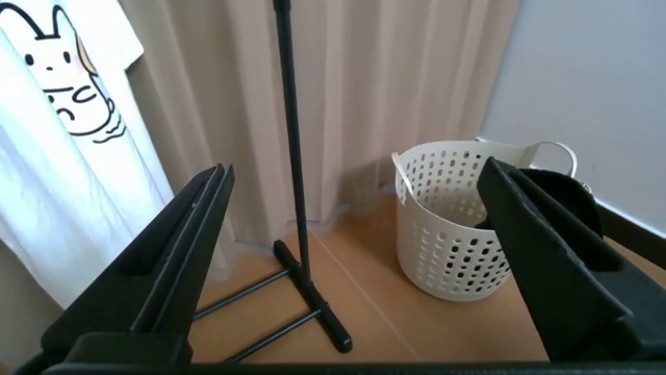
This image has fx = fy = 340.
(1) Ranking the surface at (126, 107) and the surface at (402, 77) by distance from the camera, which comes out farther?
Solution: Of the surface at (126, 107) and the surface at (402, 77), the more distant from the viewpoint is the surface at (402, 77).
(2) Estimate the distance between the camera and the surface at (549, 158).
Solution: The estimated depth of the surface at (549, 158) from the camera is 122 cm.
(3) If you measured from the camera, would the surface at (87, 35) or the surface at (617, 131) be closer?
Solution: Comparing how far the surface at (87, 35) and the surface at (617, 131) are from the camera, the nearer is the surface at (87, 35).
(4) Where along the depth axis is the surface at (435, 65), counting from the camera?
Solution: Along the camera's viewing axis, the surface at (435, 65) is 109 cm out.
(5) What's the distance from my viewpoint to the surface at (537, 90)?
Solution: In camera coordinates, the surface at (537, 90) has a depth of 118 cm.
